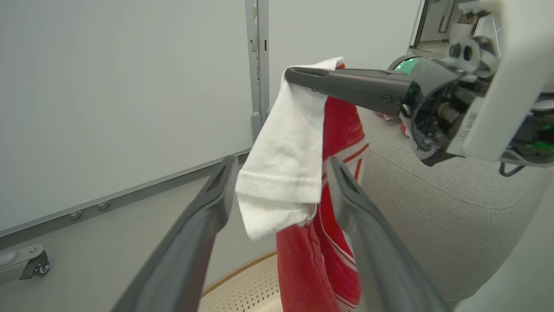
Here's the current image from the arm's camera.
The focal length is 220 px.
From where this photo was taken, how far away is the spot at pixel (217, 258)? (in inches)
Approximately 25.0 in.

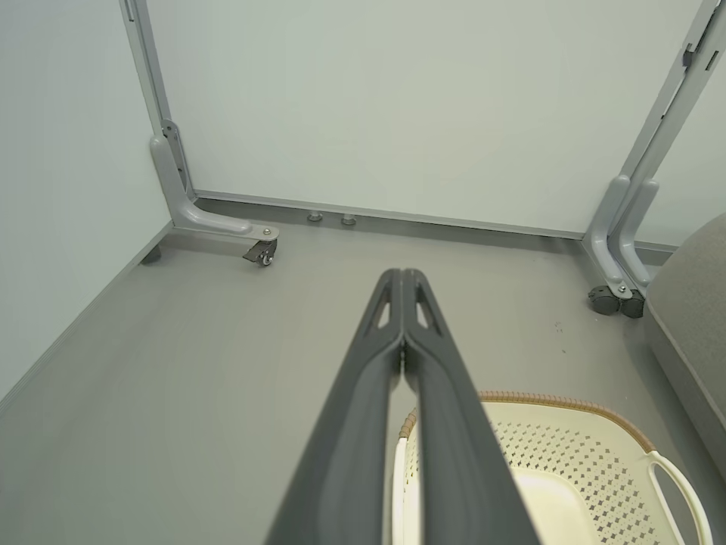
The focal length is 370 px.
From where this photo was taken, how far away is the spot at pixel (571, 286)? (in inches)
Approximately 32.6 in.

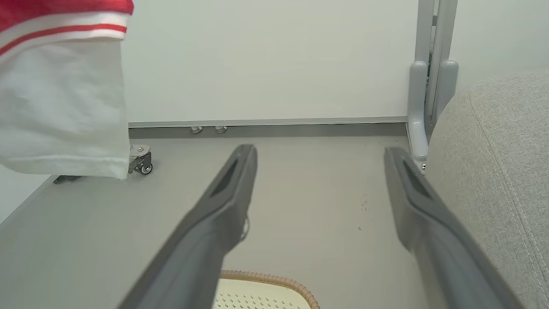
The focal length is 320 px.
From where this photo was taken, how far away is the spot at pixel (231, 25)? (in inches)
Approximately 30.2 in.

